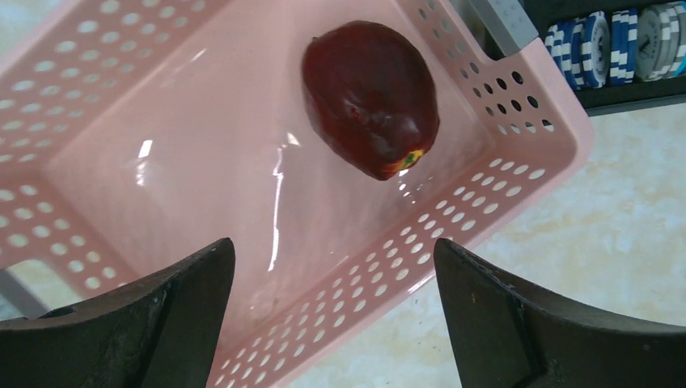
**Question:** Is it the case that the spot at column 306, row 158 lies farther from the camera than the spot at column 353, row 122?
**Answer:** Yes

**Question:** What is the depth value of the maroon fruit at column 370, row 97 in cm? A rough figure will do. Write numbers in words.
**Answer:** Seventeen centimetres

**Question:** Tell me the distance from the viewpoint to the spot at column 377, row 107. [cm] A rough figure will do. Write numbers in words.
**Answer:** Seventeen centimetres

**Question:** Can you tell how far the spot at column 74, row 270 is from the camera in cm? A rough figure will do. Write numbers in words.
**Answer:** Twenty-two centimetres

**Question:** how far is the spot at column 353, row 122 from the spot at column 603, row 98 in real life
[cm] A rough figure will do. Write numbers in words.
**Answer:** Fifteen centimetres

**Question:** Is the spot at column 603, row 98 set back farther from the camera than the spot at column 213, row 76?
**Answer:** No

